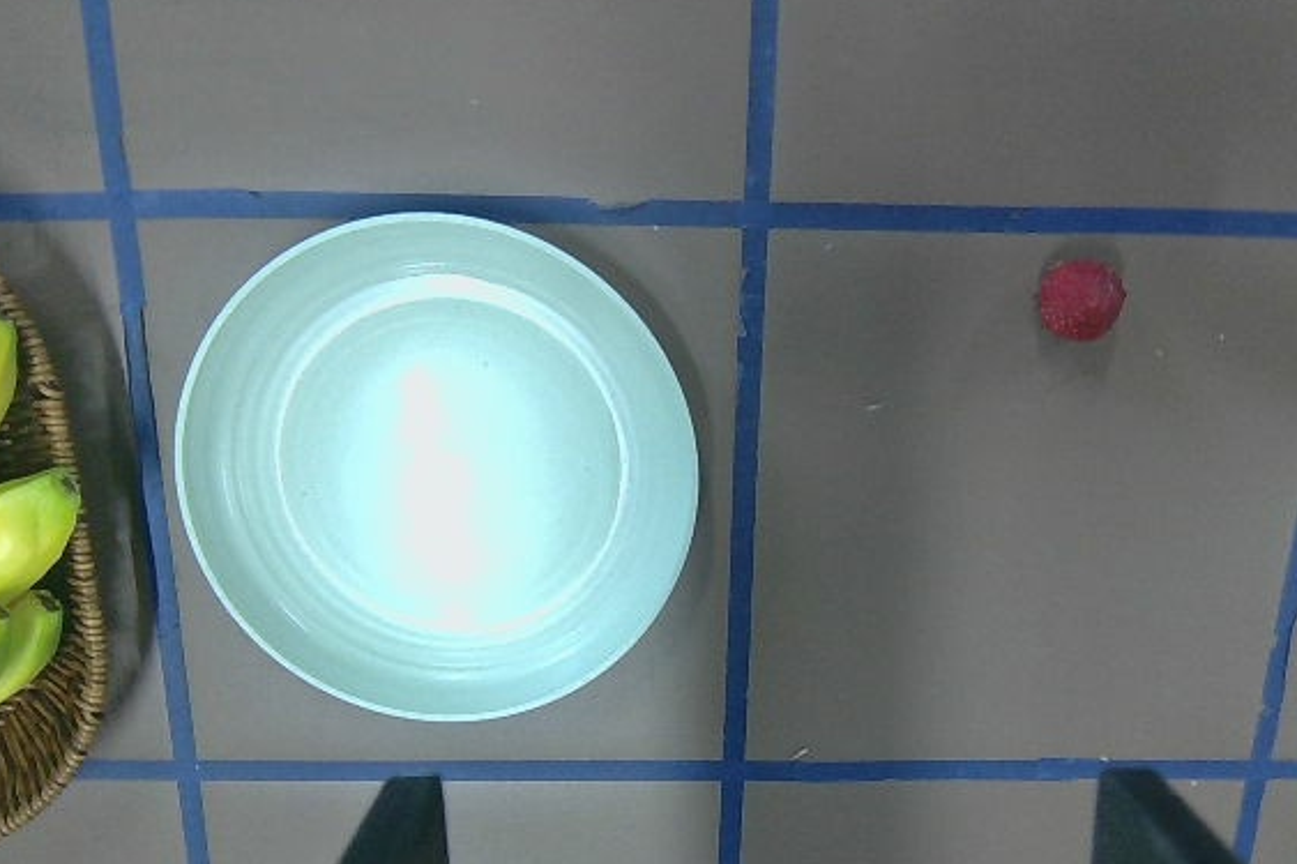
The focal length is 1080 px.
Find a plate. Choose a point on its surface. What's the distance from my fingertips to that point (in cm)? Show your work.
Where the fingertips would meet: at (768, 794), depth: about 15.9 cm
Plate: at (438, 457), depth: about 42.3 cm
Ahead = object depth - fingertip depth = 42.3 - 15.9 = 26.4 cm
Right of the fingertips: about -11.1 cm
Down from the fingertips: about -6.8 cm
Total distance = sqrt(ahead^2 + right^2 + down^2) = sqrt(26.4^2 + (-11.1)^2 + (-6.8)^2) = 29.4 cm
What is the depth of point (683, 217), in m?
0.407
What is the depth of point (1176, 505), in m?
0.447
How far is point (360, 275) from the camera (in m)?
0.395
